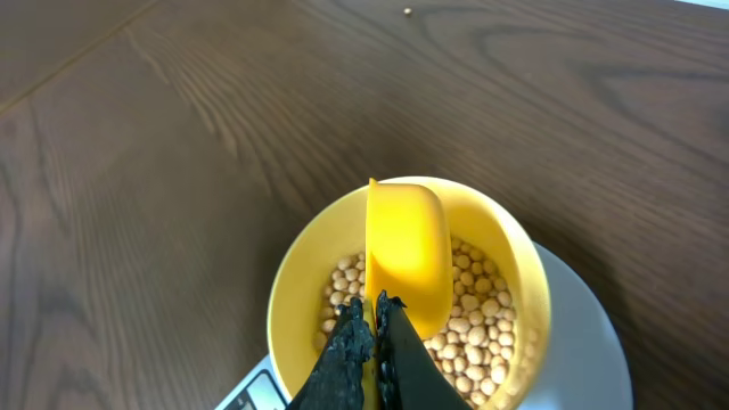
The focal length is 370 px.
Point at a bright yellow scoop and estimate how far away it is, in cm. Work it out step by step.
Pixel: (408, 238)
Endpoints: (367, 258), (450, 258)
Size in the image = 450 - 367 = 83 px
Physical size ≈ 2.9 cm
Depth = focal length × physical size / size in the image = 370 × 2.9 / 83 = 12.9 cm
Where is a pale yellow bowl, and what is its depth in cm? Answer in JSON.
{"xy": [482, 223], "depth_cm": 16.8}
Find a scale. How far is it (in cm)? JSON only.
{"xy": [583, 382], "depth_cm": 15.5}
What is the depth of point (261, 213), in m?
0.314
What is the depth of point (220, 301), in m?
0.280
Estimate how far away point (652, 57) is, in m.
0.280
